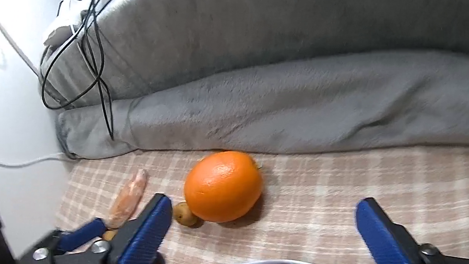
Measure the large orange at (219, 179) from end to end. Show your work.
Real size ~ 6.1 cm
Opposite edges: (209, 155), (236, 218)
Size in the image = sqrt((236 - 209)**2 + (218 - 155)**2) = 69 px
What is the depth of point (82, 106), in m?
0.383
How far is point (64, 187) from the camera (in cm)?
38.2
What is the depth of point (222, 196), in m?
0.188
